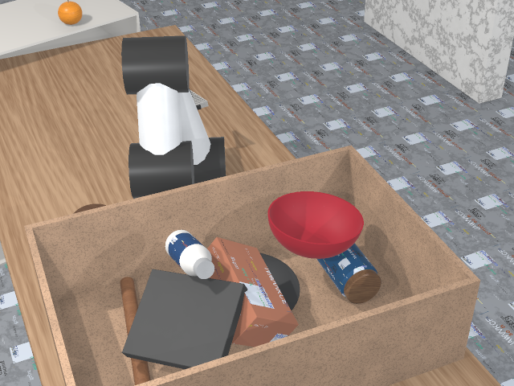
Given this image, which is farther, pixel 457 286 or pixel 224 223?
pixel 224 223

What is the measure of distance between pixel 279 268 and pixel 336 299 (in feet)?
0.38

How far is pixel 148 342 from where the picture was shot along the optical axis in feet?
3.78

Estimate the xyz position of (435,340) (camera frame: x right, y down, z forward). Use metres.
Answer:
(0.272, 0.225, 1.161)

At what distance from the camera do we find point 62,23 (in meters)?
2.16

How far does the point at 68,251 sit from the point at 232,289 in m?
0.31

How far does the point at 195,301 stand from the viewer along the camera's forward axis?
116.6cm

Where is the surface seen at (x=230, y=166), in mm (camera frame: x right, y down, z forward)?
(-59, -57, 1669)

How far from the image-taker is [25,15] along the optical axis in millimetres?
2205

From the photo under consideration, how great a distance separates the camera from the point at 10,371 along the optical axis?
2001mm

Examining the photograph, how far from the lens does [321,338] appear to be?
3.446 feet

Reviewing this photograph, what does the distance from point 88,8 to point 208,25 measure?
61.09 inches

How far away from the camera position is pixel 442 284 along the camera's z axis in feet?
3.95

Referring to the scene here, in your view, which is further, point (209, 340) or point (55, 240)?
point (55, 240)

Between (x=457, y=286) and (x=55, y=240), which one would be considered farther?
(x=55, y=240)

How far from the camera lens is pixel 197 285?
1179 millimetres

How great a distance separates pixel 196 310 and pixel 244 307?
0.241ft

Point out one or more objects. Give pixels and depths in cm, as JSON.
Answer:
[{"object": "bowl", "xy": [315, 223], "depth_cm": 137.3}, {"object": "jar", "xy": [352, 275], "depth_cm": 128.3}]
